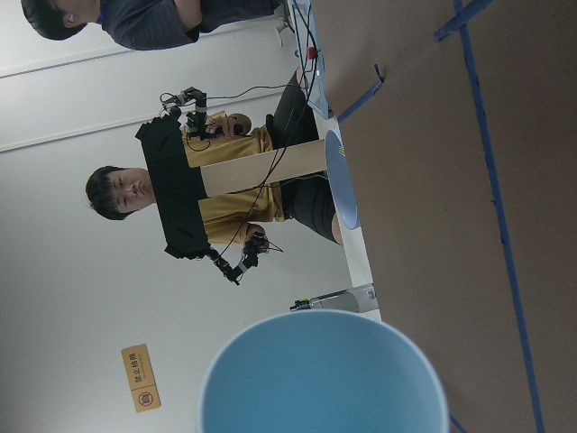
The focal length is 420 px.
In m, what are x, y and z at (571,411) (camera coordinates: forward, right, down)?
(0.279, 0.189, 0.130)

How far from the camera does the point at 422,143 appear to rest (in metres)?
0.407

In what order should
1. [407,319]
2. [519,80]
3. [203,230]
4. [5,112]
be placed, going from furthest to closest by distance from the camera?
1. [5,112]
2. [203,230]
3. [407,319]
4. [519,80]

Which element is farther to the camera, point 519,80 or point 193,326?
point 193,326

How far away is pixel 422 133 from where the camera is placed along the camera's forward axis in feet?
1.317

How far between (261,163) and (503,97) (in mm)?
1029

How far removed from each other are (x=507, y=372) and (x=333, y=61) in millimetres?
479

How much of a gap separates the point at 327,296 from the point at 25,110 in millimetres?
2269

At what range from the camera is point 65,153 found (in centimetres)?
244.8

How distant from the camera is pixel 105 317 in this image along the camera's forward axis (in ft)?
8.120

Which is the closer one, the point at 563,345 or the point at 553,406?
the point at 563,345

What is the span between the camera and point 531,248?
0.282m

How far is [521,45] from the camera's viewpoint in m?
0.245

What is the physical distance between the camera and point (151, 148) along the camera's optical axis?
1.237 meters

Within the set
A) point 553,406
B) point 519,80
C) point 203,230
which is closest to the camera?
point 519,80

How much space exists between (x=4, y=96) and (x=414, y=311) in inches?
107.65

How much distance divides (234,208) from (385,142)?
132.0 centimetres

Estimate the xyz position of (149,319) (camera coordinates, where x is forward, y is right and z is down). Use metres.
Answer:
(2.495, -0.831, 0.601)

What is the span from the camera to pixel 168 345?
8.221 feet

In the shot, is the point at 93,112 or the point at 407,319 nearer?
the point at 407,319

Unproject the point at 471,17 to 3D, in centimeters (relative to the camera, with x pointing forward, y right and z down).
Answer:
(28.4, 12.4, -13.7)

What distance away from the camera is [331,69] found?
0.656 m

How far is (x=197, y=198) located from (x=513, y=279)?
1.052m
